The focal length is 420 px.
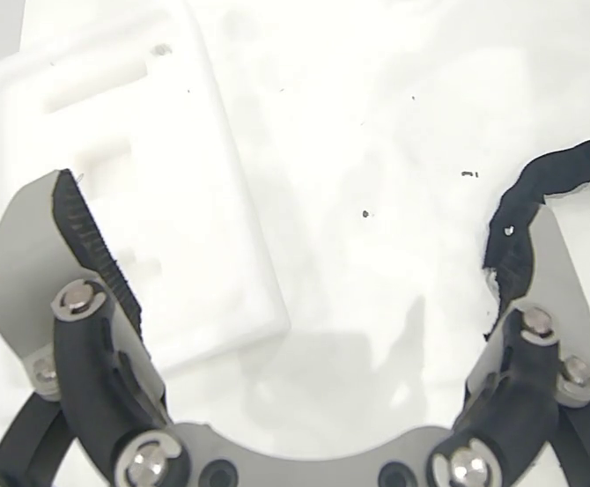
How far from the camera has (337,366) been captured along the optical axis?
0.953 ft

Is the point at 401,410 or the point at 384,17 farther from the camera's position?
the point at 384,17

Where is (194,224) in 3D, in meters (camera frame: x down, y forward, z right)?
(-0.014, 0.301, -0.071)

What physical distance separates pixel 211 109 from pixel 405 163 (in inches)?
6.18

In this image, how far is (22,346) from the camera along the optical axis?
92 mm

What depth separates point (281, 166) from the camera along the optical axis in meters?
0.33

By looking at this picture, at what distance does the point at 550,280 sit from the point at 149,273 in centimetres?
25.9

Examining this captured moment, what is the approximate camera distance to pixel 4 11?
1258mm

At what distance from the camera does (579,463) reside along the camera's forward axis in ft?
0.26

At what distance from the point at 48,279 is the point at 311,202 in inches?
9.57

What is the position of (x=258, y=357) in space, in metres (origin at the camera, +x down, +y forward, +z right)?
(0.077, 0.300, -0.025)

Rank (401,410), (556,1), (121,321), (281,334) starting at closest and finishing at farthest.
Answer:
(121,321) → (401,410) → (281,334) → (556,1)

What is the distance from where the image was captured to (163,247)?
0.30 m

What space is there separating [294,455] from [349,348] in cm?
7.4

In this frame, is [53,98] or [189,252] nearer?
[189,252]

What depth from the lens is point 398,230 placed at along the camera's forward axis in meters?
0.30

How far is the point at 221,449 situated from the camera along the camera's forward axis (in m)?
0.07

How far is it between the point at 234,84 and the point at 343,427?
0.923 feet

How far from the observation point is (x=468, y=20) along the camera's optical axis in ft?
1.10

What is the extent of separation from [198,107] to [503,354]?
0.30m

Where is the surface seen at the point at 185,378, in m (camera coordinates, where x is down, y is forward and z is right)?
(0.091, 0.303, -0.074)

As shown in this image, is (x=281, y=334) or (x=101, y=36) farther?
(x=101, y=36)

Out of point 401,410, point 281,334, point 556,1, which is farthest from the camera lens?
point 556,1
